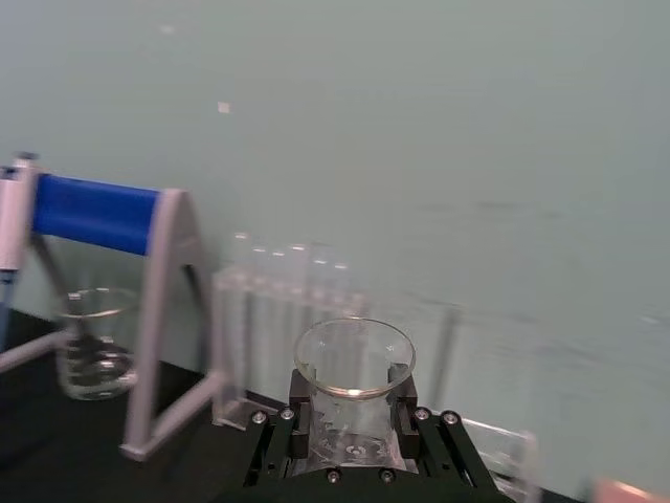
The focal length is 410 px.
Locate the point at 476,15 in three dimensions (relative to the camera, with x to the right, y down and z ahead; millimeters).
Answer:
(125, -205, 354)

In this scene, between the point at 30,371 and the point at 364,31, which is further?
the point at 30,371

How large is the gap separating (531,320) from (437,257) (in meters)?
0.107

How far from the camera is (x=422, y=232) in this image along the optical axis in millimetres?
417

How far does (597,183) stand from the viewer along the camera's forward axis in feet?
1.139

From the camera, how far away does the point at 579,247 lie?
14.34 inches

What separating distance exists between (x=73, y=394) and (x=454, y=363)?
0.459 metres

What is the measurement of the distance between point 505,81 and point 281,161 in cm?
23.8

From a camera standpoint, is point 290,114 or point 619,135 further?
point 290,114

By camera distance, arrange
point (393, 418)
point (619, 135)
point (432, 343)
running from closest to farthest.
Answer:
point (393, 418)
point (619, 135)
point (432, 343)

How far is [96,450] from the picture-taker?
0.432 meters

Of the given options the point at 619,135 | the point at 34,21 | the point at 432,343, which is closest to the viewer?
the point at 619,135

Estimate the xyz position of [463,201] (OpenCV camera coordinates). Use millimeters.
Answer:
(125, -48, 394)

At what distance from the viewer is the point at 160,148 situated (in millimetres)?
524

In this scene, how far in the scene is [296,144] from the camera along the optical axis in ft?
1.472

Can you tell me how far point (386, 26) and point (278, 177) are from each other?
0.189 meters

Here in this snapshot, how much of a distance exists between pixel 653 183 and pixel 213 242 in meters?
0.460

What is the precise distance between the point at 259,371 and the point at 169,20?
0.440 meters

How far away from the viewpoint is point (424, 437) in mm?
131

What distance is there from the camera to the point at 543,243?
37.5 cm

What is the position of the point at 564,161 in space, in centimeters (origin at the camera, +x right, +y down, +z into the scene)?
(20.1, -7.8, 35.3)

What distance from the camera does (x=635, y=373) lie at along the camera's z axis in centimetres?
37.0

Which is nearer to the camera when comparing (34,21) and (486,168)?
(486,168)
